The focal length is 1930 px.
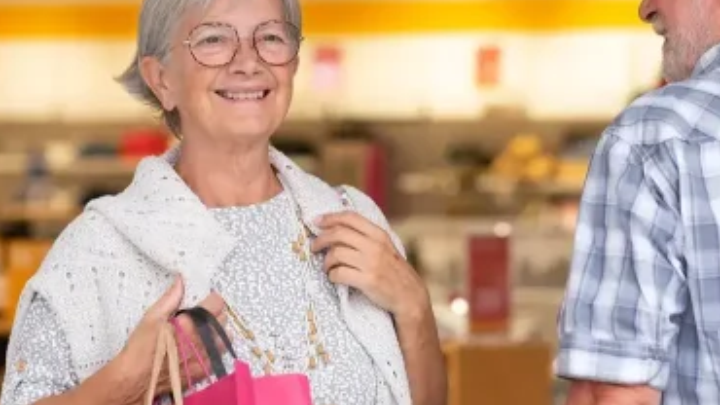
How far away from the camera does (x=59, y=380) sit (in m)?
2.59

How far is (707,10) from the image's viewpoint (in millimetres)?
2378

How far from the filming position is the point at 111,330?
2604 mm

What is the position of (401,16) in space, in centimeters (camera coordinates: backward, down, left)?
(-1302, -126, -28)

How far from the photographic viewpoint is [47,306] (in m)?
2.60

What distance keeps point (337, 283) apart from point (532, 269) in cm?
789

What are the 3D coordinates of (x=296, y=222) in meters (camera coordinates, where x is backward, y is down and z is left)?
(-2.78, 0.03, 0.09)

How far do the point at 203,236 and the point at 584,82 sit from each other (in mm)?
10123

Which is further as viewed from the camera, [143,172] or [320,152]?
[320,152]

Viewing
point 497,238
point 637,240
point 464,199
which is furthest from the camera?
point 464,199

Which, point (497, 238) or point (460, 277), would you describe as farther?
point (460, 277)

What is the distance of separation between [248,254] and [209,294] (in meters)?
0.17

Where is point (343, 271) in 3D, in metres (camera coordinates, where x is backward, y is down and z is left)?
(-2.68, 0.10, 0.02)

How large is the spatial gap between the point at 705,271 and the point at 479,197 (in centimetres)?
1066

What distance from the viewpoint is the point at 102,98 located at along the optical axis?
46.3 ft

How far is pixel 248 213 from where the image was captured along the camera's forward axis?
276cm

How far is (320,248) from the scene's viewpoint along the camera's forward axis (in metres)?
2.73

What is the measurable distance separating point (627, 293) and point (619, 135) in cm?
19

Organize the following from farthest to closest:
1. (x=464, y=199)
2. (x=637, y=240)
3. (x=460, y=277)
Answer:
1. (x=464, y=199)
2. (x=460, y=277)
3. (x=637, y=240)

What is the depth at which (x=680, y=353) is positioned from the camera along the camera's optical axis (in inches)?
92.0

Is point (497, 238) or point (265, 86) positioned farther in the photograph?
point (497, 238)

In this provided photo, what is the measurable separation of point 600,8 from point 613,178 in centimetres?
1032

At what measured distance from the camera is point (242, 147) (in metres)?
2.72
